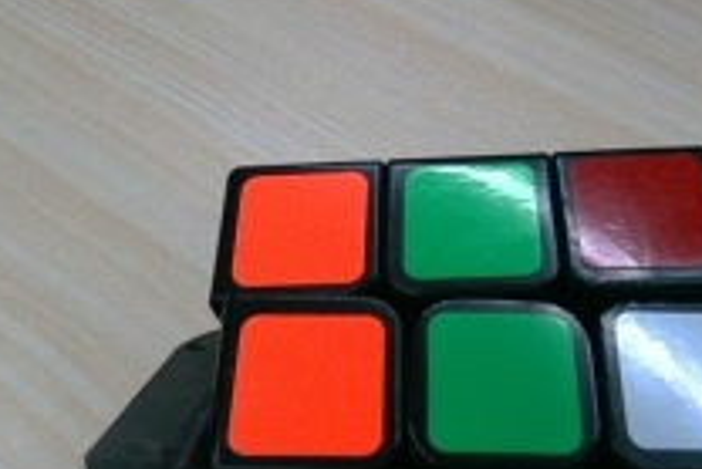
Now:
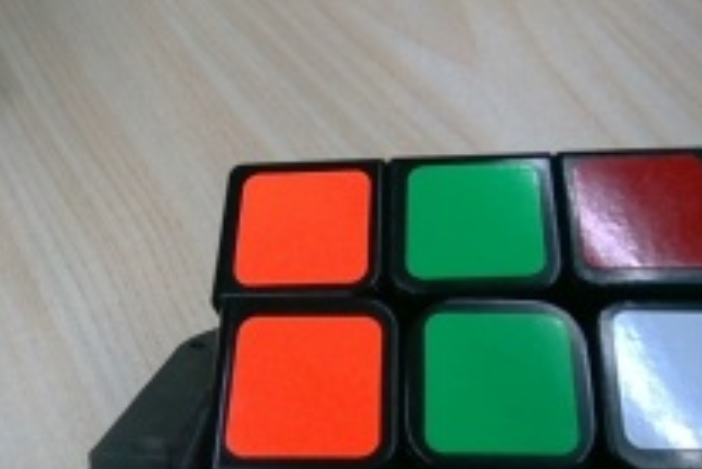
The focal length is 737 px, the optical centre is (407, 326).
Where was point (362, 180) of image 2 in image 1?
moved
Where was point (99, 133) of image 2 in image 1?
out of view
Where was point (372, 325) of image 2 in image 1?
moved
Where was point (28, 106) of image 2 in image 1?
out of view
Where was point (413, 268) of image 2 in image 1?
moved
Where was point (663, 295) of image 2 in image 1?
on the gripper
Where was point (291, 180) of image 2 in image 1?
moved
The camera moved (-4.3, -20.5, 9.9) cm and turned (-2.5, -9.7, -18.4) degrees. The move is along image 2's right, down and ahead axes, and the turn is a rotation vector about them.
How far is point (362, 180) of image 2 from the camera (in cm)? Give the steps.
In image 1: it moved, so can't triangulate
Estimated depth: about 7.7 cm
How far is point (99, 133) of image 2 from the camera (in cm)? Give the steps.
In image 1: out of view, so can't triangulate
Estimated depth: about 15.9 cm
